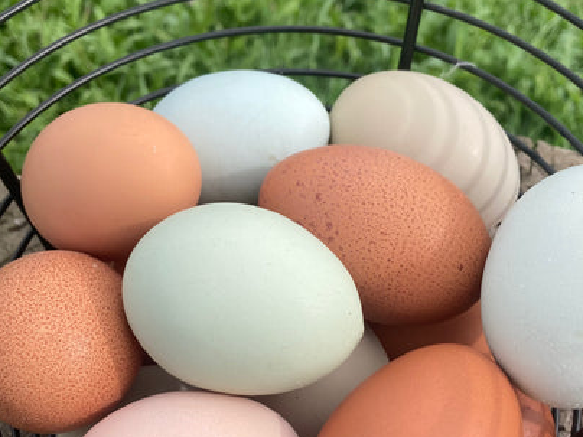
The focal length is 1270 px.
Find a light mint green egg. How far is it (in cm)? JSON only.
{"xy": [241, 300], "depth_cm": 27.3}
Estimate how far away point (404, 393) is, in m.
0.269
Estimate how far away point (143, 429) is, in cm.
27.1
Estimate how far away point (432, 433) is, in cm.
26.2
